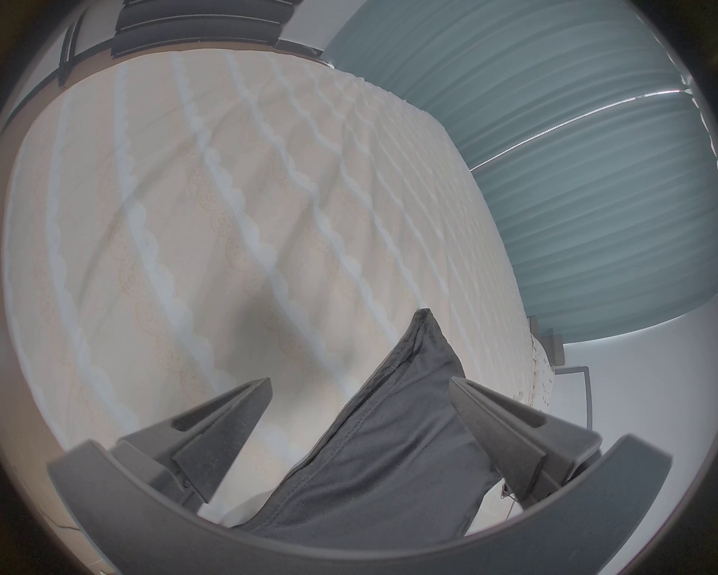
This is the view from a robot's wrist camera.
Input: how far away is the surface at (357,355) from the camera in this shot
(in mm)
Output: 185mm, roughly.
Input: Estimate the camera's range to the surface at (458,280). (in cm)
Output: It's 37.3cm away.
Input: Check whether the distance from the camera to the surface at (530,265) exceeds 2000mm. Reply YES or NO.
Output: NO
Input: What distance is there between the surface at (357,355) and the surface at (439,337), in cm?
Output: Roughly 13.3cm.
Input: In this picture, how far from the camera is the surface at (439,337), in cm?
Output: That's 25.4cm.
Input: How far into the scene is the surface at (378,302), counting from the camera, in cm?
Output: Roughly 21.7cm from the viewpoint.
